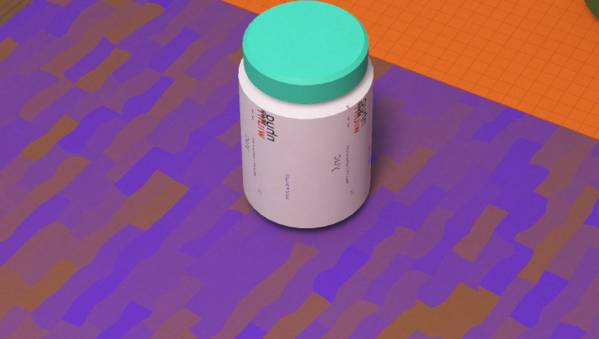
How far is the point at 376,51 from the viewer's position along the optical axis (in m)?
0.923

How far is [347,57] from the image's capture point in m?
0.777

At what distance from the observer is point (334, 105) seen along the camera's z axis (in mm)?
781

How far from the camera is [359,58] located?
2.552 feet

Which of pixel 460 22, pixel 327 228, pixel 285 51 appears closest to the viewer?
pixel 285 51

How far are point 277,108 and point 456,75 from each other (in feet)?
0.520

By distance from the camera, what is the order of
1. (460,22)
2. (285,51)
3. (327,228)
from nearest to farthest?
(285,51)
(327,228)
(460,22)

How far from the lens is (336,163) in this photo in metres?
0.804

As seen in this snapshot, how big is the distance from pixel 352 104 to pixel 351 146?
0.083 ft

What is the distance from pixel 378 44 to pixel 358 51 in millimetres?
149

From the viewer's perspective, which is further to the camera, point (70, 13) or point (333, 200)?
point (70, 13)

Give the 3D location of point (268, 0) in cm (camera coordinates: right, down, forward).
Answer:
(-1.6, -9.1, 95.3)

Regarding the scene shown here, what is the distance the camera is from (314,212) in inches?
32.40

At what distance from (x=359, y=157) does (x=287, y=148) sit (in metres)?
0.038

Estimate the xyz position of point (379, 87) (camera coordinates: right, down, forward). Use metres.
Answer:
(0.041, -0.041, 0.905)

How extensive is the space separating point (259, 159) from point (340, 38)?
6.9 cm

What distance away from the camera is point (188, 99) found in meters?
0.900

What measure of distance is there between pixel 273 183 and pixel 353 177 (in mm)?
37

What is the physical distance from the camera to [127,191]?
33.70 inches

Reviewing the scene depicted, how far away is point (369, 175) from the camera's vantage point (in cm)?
84.1

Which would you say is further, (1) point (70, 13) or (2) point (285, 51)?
(1) point (70, 13)

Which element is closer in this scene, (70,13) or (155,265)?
(155,265)

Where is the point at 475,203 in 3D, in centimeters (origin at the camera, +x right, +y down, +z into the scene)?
(8.4, 1.6, 84.8)
